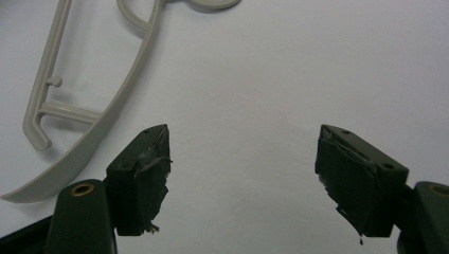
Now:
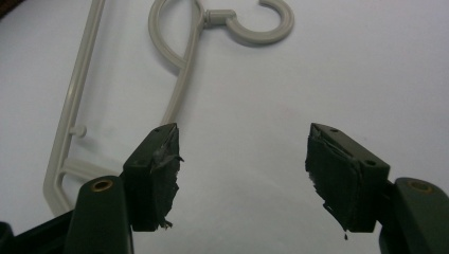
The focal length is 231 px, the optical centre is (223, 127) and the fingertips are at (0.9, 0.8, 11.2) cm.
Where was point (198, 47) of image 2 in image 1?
[162, 16]
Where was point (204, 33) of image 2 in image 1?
[167, 5]
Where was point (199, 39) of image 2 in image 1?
[163, 10]
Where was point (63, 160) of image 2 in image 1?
[40, 104]
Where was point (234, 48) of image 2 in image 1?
[194, 15]
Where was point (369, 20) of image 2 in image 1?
out of view
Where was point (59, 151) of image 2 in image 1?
[37, 99]
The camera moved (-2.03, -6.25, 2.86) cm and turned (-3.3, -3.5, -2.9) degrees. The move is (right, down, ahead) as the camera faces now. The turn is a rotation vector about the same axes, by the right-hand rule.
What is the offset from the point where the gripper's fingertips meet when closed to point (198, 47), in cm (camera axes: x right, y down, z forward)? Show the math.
Same point in image 1: (162, 16)
Lens distortion: small
Corrected for the turn = (162, 16) rotated by (3.3, 3.5, 2.9) degrees = (181, -2)
Disparity in y = -2 - 47 = -49 px
Pixels from centre = -2 - 127 = -129 px
Depth = (focal length · move down - pixels from centre · move ahead) / disparity = (231 · (-6.25) - (-129) · 2.86) / (-49) = (-1443.75 - (-368.94)) / (-49) = -1074.81 / (-49) = 21.9 cm
Right of the camera = (x - centre x) · depth / focal length = (198 - 223) · 21.9 / 231 = -2.4 cm
Down from the camera = (y - centre y) · depth / focal length = (47 - 127) · 21.9 / 231 = -7.6 cm
Offset = (right, down, depth) - fingertips = (-2.4, -7.6, 21.9) - (0.9, 0.8, 11.2) = (-3.3, -8.4, 10.7) cm
Between the fingers? no
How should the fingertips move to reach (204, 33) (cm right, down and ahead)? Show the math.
Same point in image 1: (167, 5)
Lens distortion: small
Corrected for the turn = (167, 5) rotated by (3.3, 3.5, 2.9) degrees = (187, -13)
Disparity in y = -13 - 33 = -46 px
Pixels from centre = -13 - 127 = -140 px
Depth = (focal length · move down - pixels from centre · move ahead) / disparity = (231 · (-6.25) - (-140) · 2.86) / (-46) = (-1443.75 - (-400.4)) / (-46) = -1043.35 / (-46) = 22.7 cm
Right of the camera = (x - centre x) · depth / focal length = (204 - 223) · 22.7 / 231 = -1.9 cm
Down from the camera = (y - centre y) · depth / focal length = (33 - 127) · 22.7 / 231 = -9.2 cm
Offset = (right, down, depth) - fingertips = (-1.9, -9.2, 22.7) - (0.9, 0.8, 11.2) = (-2.8, -10.0, 11.5) cm
Between the fingers? no
